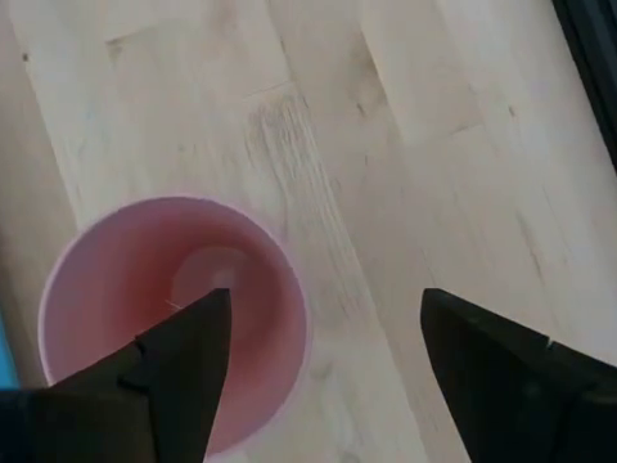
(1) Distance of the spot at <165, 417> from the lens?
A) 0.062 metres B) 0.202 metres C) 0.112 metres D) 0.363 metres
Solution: A) 0.062 metres
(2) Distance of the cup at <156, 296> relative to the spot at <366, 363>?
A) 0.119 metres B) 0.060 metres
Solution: A) 0.119 metres
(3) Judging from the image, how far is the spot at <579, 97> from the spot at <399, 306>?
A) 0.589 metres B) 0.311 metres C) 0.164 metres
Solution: C) 0.164 metres
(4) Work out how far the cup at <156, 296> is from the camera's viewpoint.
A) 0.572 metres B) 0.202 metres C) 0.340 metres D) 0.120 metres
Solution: B) 0.202 metres
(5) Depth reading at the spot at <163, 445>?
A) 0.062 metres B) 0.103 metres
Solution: A) 0.062 metres
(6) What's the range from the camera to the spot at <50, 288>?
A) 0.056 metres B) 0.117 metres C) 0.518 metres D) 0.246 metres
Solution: B) 0.117 metres
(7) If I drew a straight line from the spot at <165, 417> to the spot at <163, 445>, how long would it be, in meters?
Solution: 0.004 metres
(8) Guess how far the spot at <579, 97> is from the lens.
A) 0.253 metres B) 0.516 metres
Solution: A) 0.253 metres
